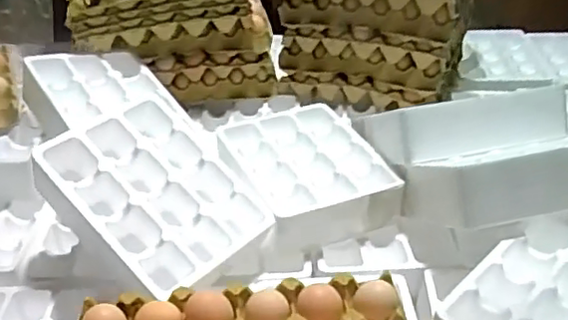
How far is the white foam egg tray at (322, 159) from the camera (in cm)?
84.7
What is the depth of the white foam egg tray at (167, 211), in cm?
74.5
